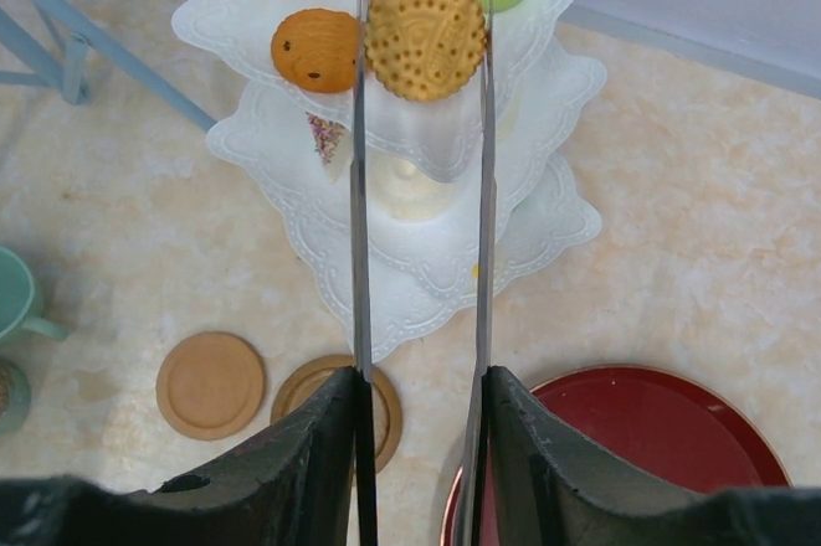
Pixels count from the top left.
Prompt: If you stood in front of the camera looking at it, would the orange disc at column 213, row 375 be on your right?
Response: Yes.

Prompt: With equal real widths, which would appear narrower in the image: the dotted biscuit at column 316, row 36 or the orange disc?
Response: The orange disc.

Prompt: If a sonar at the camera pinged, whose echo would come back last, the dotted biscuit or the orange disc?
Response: The orange disc.

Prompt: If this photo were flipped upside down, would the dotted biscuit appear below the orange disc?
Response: Yes.

